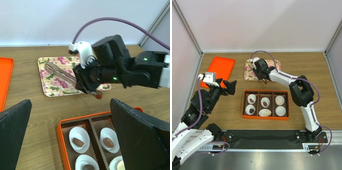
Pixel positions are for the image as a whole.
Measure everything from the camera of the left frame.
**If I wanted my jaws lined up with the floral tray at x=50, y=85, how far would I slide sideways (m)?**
The left-right offset of the floral tray at x=50, y=85 with respect to the end effector is 0.083 m left.

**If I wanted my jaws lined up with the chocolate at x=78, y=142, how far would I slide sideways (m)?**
The left-right offset of the chocolate at x=78, y=142 with respect to the end effector is 0.024 m right.

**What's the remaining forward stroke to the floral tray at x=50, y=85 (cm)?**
The approach-axis offset between the TCP and the floral tray at x=50, y=85 is 27.4 cm.

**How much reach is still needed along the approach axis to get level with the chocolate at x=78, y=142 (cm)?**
Measured along the approach axis, the fingertips are short of the chocolate at x=78, y=142 by 5.4 cm.

